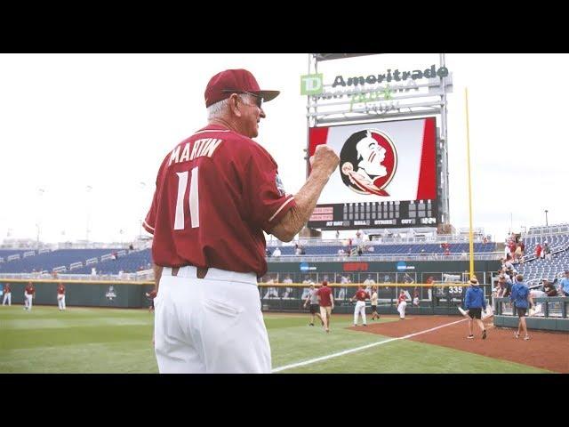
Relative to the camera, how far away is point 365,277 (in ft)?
99.2

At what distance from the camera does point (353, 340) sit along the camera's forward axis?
12.7 metres

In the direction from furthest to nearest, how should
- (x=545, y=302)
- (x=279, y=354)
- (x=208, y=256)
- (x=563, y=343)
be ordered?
(x=545, y=302) → (x=563, y=343) → (x=279, y=354) → (x=208, y=256)

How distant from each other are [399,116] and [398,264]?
1066 cm

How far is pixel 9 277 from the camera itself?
110 ft

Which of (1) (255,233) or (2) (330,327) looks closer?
(1) (255,233)

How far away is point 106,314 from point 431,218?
60.5 ft

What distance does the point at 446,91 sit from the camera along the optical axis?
3419 cm

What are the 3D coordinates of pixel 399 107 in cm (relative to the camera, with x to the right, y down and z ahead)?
(752, -694, 3488)

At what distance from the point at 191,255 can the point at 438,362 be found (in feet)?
25.2

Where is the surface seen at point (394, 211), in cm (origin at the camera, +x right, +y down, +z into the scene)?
(653, -13, 3177)

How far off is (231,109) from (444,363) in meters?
7.53

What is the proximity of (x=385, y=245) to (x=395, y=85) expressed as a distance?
10653 mm

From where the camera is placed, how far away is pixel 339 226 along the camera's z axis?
33.1 metres

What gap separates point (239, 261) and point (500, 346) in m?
11.2

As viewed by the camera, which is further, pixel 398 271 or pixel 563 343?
pixel 398 271

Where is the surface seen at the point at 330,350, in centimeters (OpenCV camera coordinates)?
(88, 263, 1030)

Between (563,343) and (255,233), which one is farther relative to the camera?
(563,343)

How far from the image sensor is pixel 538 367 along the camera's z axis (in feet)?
27.2

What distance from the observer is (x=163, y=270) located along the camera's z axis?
2.08 meters

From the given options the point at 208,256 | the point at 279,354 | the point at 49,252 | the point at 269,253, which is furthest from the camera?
the point at 49,252

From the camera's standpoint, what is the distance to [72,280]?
103ft

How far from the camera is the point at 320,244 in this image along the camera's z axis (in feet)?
119
